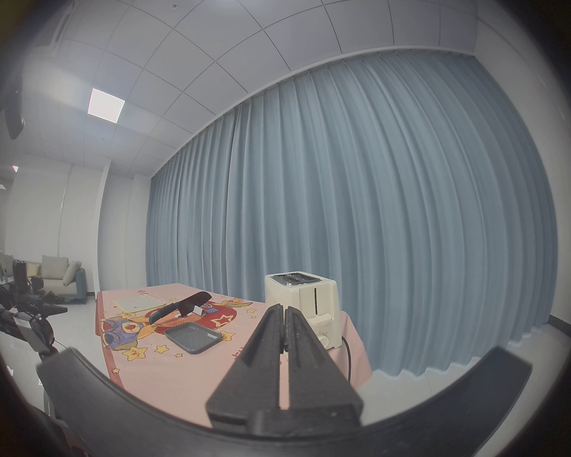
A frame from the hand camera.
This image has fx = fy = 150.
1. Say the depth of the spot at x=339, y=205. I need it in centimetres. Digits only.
100.5
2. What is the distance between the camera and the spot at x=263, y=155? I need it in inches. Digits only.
53.1
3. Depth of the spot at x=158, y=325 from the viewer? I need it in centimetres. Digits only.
35.3
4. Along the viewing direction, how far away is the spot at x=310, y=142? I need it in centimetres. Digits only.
119.7
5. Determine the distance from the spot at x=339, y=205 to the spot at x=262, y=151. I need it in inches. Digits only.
34.6
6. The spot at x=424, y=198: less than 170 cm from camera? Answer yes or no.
yes
